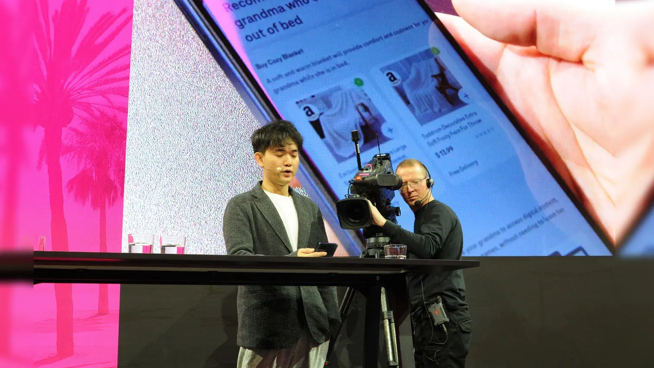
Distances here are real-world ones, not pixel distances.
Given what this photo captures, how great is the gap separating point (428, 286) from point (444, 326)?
179 mm

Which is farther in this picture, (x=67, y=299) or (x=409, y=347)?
(x=67, y=299)

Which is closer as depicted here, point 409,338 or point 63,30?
point 409,338

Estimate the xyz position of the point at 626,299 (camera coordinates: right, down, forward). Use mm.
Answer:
(970, 375, 1814)

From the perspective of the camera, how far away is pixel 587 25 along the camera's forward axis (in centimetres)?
326

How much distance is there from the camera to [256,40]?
315 cm

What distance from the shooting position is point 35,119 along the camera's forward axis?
2.78m

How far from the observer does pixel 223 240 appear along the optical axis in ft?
9.93

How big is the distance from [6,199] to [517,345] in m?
3.29

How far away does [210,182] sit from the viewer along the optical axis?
9.89ft

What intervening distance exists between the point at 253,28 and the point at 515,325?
7.36 ft

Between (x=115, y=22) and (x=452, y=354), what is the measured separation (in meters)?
2.36

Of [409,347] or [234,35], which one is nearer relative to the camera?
[409,347]

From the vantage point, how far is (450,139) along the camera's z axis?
127 inches

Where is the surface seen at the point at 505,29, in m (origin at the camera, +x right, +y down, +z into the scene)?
(1.05, -0.91, 3.29)

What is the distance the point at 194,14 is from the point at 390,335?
2.08 metres

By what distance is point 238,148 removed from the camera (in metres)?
3.07

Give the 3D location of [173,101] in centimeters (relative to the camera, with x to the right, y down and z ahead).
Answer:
(-83, -44, 302)

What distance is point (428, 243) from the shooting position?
221cm

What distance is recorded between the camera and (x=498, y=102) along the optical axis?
3.26 metres

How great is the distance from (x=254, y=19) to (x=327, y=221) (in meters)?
1.21
